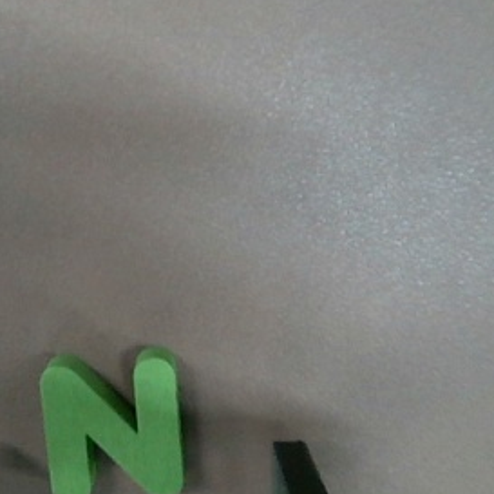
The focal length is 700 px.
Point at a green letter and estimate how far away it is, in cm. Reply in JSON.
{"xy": [84, 413], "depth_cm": 15.1}
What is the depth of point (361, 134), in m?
0.15
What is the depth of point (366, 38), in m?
0.15
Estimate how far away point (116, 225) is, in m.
0.15
